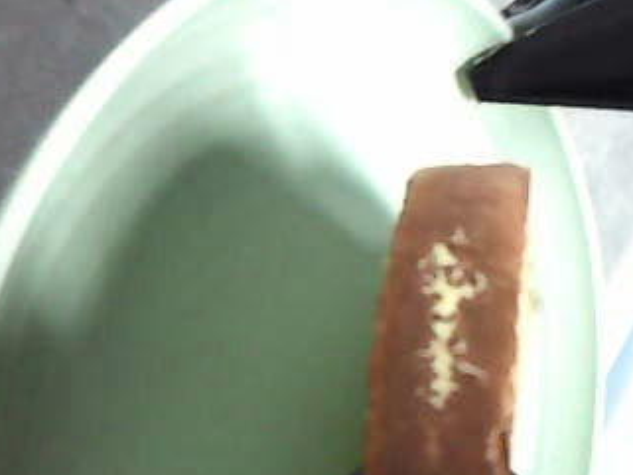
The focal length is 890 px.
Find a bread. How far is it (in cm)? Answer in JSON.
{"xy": [446, 332], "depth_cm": 9.5}
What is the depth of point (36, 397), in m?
0.185
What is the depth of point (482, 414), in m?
0.094
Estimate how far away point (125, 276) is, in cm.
20.2
